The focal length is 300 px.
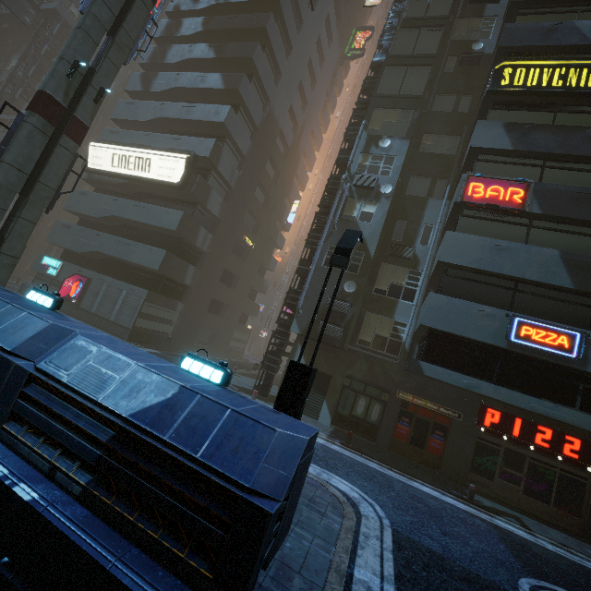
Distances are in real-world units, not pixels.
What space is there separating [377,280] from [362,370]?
16.8ft

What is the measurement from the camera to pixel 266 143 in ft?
91.0

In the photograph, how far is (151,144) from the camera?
23.5 metres

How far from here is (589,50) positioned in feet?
46.0

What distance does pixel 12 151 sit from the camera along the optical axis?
12492mm

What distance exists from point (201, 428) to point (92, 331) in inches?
186

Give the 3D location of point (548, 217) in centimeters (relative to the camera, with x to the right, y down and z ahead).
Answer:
(1080, -332, 1259)

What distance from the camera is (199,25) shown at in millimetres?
25781

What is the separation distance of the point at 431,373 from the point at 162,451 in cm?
1072

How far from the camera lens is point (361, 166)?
17.4 metres

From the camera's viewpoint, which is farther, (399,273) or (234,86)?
(234,86)

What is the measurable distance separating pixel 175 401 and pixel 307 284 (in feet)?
35.9

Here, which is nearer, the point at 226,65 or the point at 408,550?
the point at 408,550

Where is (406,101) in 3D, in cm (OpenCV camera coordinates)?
(659, -1151, 1750)

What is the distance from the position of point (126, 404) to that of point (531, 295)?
1458cm

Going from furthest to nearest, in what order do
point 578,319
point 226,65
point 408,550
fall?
point 226,65 > point 578,319 > point 408,550

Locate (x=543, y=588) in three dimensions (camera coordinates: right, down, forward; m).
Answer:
(5.86, 6.93, 6.98)

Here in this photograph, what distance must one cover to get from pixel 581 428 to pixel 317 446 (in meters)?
9.85

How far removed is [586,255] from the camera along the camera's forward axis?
1169 centimetres

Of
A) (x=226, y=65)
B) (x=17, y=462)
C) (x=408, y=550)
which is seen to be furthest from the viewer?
(x=226, y=65)

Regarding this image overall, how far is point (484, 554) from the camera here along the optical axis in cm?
763

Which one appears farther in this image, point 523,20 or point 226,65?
point 226,65

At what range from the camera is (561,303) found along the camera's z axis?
11797 millimetres
